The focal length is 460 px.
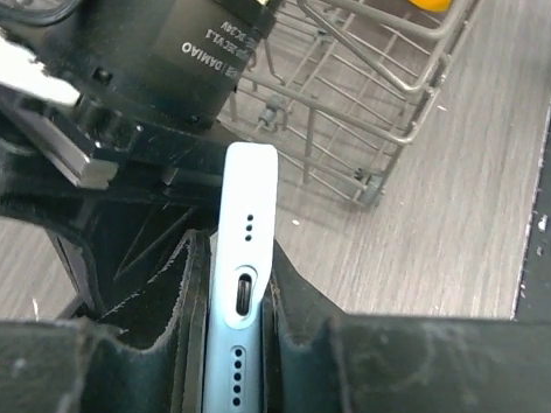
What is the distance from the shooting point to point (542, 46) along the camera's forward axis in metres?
0.48

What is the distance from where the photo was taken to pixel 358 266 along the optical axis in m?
0.40

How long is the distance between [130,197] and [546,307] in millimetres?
377

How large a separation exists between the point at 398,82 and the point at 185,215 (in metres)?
0.12

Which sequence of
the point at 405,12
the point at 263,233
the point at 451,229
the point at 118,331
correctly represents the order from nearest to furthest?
1. the point at 118,331
2. the point at 263,233
3. the point at 451,229
4. the point at 405,12

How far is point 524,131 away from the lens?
0.45 metres

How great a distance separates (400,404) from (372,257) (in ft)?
1.24

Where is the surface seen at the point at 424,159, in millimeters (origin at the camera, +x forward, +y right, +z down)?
(434, 137, -44)

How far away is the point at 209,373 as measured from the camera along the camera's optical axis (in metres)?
0.09

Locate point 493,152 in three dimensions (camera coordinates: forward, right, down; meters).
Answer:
(0.437, 0.201, -0.051)

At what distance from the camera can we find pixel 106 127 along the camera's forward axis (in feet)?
0.32

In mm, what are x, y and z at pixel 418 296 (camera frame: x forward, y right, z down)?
(389, 117, 74)

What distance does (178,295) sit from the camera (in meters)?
0.09

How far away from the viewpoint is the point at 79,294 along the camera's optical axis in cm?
17.7

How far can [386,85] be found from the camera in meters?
0.46

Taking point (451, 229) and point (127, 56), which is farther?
point (451, 229)

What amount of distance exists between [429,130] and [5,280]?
0.41 metres

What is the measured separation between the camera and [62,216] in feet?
0.39

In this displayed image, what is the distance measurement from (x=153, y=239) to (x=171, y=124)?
62mm

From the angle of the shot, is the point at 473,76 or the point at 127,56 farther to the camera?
the point at 473,76

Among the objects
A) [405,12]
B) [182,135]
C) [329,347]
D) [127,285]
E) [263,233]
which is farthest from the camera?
[405,12]

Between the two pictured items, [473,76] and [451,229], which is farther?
[473,76]
